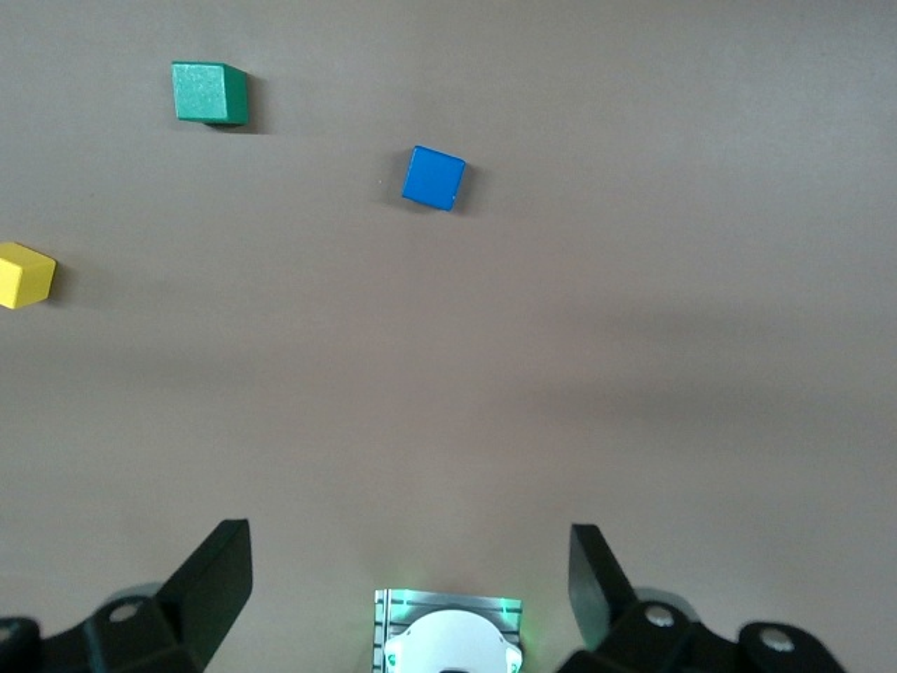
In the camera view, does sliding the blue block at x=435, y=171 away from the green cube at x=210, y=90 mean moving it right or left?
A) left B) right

B)

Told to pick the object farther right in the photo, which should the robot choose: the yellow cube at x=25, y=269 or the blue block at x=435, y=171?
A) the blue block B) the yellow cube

A)

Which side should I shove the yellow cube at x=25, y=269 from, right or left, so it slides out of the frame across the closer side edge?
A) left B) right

B)

